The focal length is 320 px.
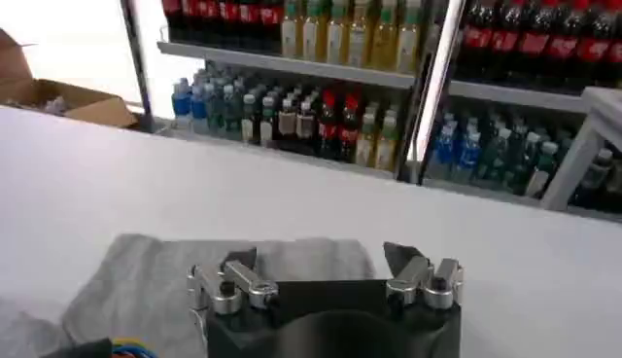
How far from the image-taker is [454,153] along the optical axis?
3.438 ft

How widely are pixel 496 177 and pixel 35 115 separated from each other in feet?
3.777

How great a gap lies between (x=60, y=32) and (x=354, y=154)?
2124 mm

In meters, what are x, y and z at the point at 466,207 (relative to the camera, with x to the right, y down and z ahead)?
(0.140, 0.021, 0.295)

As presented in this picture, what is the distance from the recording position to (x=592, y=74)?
2.827 feet

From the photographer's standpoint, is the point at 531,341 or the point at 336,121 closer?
the point at 531,341

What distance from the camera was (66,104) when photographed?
2069 millimetres

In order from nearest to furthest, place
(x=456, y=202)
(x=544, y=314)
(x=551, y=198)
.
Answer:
(x=544, y=314), (x=456, y=202), (x=551, y=198)

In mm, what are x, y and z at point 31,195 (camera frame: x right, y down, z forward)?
(-236, 8, 265)

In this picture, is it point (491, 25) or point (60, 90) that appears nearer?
point (491, 25)

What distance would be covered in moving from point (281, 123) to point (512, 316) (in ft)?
3.356

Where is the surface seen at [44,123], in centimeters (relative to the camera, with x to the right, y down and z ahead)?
(-32.2, -7.3, 37.9)

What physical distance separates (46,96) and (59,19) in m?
0.503

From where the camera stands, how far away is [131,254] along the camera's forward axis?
0.220m

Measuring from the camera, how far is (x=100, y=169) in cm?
30.4

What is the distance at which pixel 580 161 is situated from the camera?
78.1 cm

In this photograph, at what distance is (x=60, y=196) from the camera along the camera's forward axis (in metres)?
0.266

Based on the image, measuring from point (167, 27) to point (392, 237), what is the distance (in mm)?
1217

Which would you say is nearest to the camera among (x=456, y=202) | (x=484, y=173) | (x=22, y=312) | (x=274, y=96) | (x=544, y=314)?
(x=22, y=312)

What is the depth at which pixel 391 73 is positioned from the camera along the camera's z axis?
3.165 ft

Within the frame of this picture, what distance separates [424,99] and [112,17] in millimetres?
1926

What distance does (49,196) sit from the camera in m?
0.266

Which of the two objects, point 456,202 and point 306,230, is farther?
point 456,202
